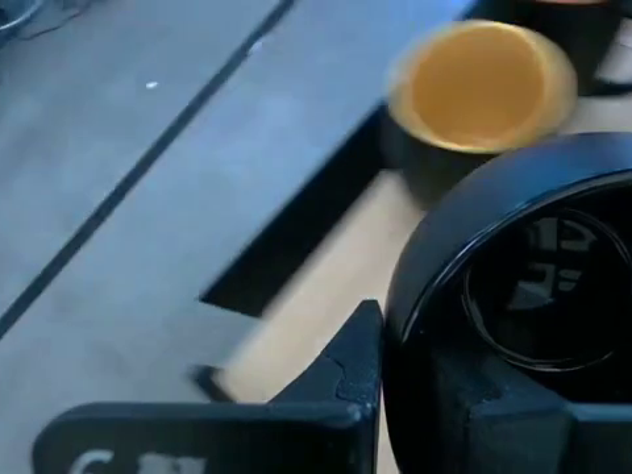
Estimate the camera's range to the surface at column 232, row 157. A rough figure will do.
Answer:
~1.6 metres
Report the depth value at the surface at column 50, row 358. A rough figure will do.
Answer:
~1.5 metres
So is the surface at column 220, row 34 further from the camera than 1 metre, would you say? (yes/no)
Answer:
yes
distance the surface at column 389, row 321 and the yellow-inside mug at column 478, row 86
A rough figure will do.
Answer:
~0.2 metres
